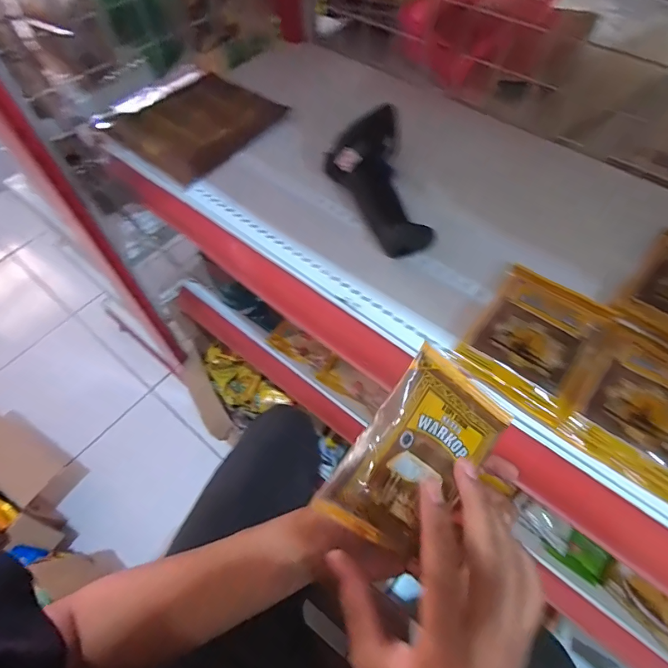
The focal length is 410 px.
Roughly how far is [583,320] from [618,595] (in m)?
0.36

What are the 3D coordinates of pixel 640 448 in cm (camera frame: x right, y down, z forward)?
(22.3, 8.3, 30.0)

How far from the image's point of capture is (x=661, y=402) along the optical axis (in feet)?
1.01

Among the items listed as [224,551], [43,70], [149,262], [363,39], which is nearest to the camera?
[224,551]

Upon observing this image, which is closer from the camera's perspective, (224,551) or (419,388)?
(419,388)

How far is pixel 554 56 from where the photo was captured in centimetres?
58.6

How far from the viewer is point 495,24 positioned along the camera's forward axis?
0.50 metres

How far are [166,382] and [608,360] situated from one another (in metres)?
1.12

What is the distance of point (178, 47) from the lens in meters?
0.56

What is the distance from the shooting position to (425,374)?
10.22 inches

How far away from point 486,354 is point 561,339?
0.07m

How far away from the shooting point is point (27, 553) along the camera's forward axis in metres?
0.85

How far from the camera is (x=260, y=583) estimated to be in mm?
309

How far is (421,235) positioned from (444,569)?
288mm

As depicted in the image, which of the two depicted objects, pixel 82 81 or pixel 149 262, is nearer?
pixel 82 81

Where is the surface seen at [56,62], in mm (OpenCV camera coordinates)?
(-332, -325, 494)

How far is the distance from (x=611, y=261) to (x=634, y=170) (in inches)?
4.23

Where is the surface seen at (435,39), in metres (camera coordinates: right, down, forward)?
(0.133, -0.385, 0.541)

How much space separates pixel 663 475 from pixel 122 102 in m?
0.72

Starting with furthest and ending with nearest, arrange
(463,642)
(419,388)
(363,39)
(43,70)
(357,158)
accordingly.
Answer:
(363,39)
(43,70)
(357,158)
(419,388)
(463,642)

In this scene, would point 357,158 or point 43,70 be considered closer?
point 357,158

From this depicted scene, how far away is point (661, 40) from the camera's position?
23.80 inches

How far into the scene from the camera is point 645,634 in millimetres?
467
